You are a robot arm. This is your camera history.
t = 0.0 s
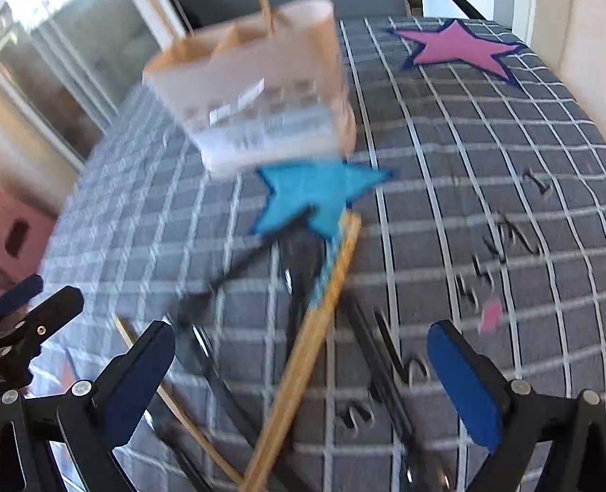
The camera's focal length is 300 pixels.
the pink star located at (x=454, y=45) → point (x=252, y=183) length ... 355mm.
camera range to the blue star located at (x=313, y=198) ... 249mm.
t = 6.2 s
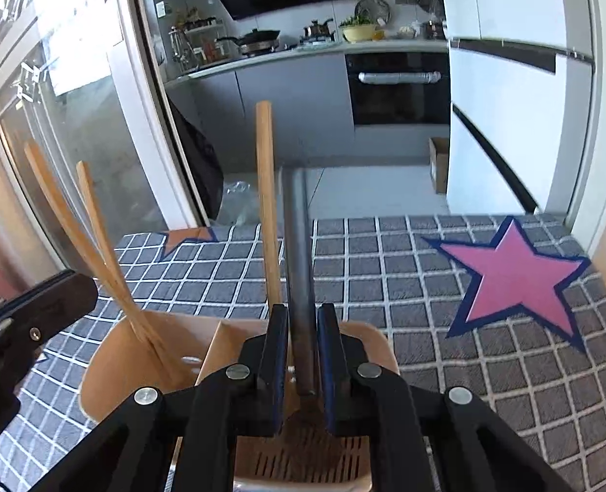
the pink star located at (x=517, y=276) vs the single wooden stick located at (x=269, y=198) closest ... The single wooden stick.
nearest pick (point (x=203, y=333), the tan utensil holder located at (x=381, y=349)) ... The tan utensil holder located at (x=381, y=349).
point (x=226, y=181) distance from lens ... 1952mm.
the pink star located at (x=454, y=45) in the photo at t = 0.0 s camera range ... 320mm.
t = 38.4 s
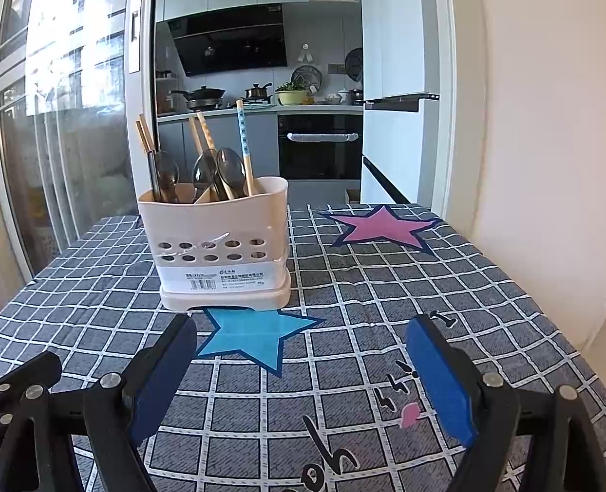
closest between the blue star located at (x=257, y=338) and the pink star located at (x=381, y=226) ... The blue star.
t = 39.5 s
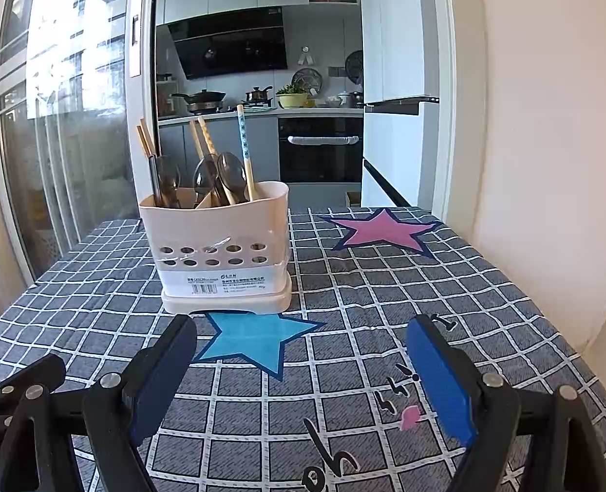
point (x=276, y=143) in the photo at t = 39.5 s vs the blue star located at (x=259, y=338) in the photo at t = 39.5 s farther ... Point (x=276, y=143) in the photo at t = 39.5 s.
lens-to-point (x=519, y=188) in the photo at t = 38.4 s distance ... 402mm.
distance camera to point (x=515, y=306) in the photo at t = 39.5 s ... 295mm.
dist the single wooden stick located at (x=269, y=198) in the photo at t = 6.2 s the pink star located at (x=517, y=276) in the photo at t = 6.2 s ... 307mm.
